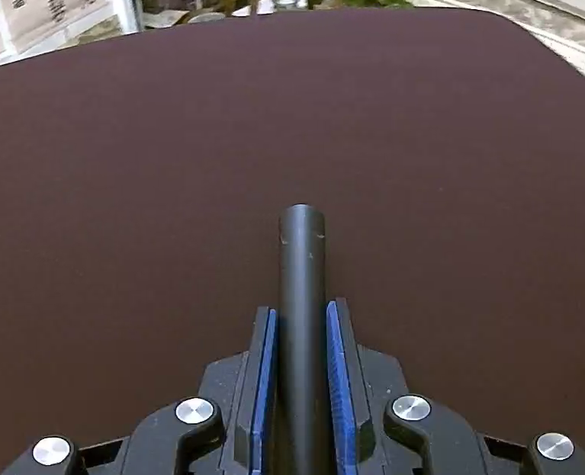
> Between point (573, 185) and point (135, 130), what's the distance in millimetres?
222 mm
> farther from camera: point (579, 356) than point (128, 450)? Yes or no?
yes
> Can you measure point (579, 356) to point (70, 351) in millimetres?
178 mm
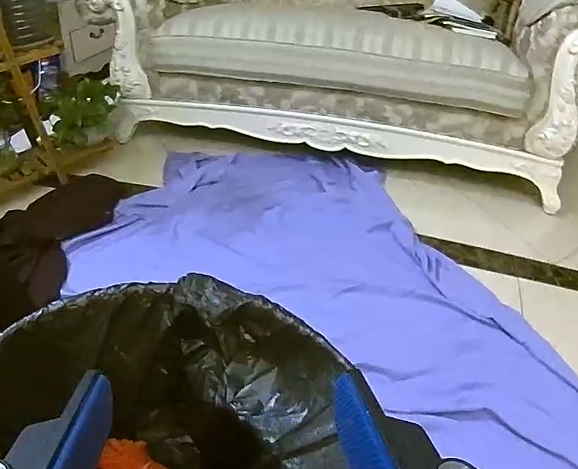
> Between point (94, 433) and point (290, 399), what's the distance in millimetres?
196 mm
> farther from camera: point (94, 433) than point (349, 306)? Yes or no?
no
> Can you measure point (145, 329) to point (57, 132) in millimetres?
1364 mm
